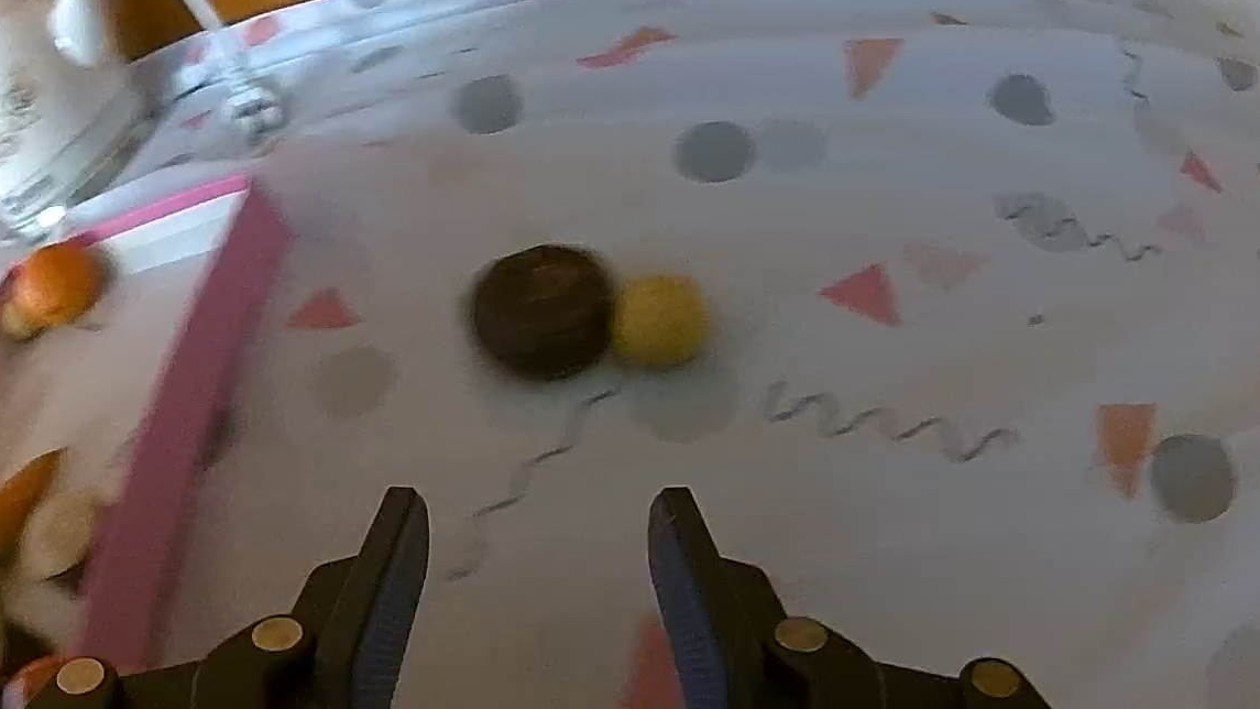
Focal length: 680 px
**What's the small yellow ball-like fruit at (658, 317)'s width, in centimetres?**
That'd be about 2.6 cm.

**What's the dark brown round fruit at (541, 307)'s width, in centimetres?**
That'd be about 3.9 cm.

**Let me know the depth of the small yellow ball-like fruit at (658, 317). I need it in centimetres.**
Its depth is about 17.8 cm.

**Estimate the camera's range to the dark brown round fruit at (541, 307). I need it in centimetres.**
18.5 cm from the camera.

